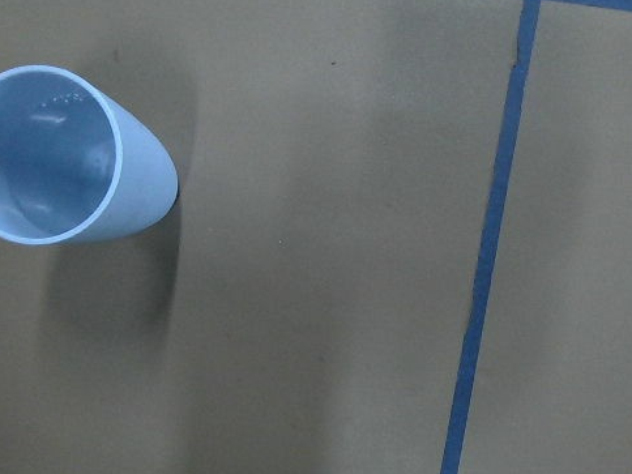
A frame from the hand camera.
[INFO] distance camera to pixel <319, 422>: 35.7 centimetres.
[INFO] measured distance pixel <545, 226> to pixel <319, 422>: 17.6 centimetres.
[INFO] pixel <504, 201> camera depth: 34.7 centimetres.
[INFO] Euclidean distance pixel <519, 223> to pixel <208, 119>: 19.5 centimetres.
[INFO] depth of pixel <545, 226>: 34.4 centimetres.
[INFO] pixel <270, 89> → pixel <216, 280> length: 11.9 centimetres.
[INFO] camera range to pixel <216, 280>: 36.8 centimetres.
